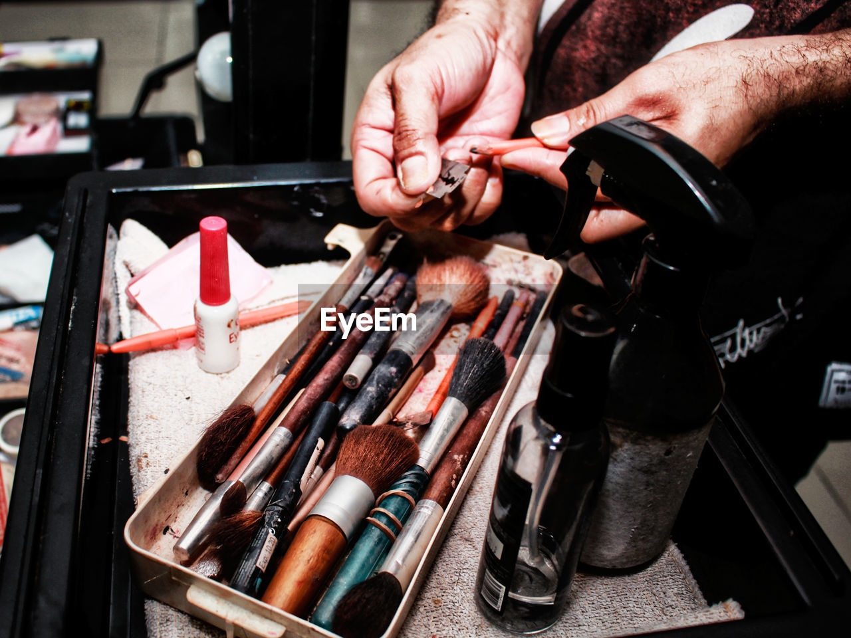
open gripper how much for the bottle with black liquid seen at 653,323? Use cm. 7.0 centimetres, roughly.
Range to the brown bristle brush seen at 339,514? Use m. Somewhere near 0.434 metres.
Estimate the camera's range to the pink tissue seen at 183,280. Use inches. I'd estimate 23.1 inches.
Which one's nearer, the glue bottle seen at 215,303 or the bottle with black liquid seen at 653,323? The bottle with black liquid is closer.
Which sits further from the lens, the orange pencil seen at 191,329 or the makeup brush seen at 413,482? The orange pencil sits farther back.
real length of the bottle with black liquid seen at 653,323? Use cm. around 18.3 centimetres
